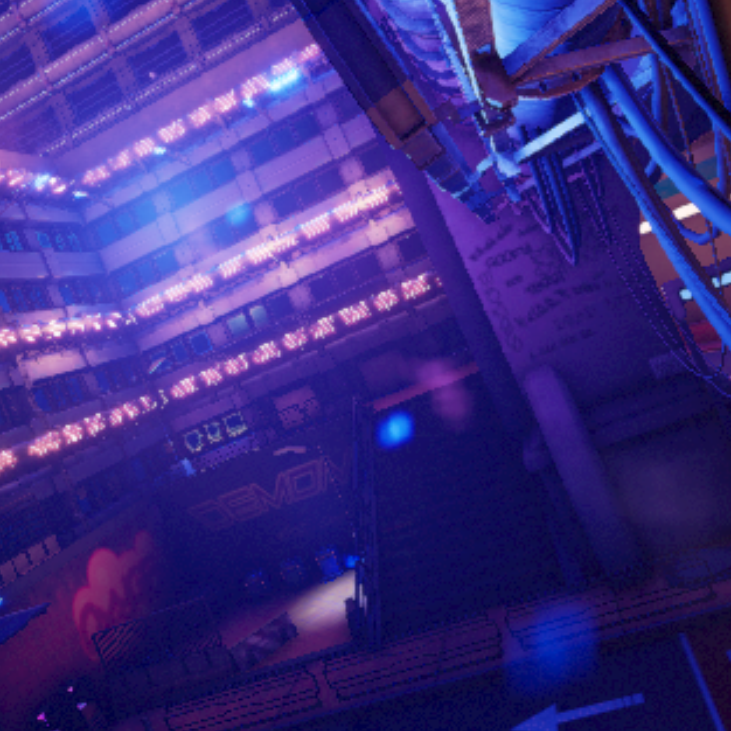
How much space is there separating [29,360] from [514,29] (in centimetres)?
3013

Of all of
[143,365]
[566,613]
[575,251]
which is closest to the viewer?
[575,251]

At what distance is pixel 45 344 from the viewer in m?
32.5

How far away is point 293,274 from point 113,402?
10.8 meters

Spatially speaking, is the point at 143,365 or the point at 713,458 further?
the point at 143,365

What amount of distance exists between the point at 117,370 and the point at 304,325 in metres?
10.3

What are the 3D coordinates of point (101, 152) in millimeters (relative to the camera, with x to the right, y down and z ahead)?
(-14708, -11851, 39468)

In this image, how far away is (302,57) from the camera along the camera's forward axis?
115 feet

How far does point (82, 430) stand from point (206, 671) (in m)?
11.5

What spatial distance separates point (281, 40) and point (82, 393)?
66.2ft

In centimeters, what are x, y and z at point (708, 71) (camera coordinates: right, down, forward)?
(292, -255, 649)

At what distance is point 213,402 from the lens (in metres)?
39.3

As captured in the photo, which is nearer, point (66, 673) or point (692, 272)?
point (692, 272)

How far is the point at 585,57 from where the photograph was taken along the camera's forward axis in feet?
19.1

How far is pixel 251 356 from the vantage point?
37.7 meters

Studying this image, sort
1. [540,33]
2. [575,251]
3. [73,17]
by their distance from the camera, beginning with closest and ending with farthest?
1. [540,33]
2. [575,251]
3. [73,17]

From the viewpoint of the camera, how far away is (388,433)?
31637 millimetres

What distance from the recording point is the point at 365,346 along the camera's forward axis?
3713 cm

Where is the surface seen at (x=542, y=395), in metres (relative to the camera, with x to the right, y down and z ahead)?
(5.04, 0.77, 22.36)

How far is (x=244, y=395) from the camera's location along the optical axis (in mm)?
38662

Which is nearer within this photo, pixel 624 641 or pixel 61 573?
pixel 624 641

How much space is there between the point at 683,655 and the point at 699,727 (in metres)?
2.59

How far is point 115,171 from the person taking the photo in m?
38.1
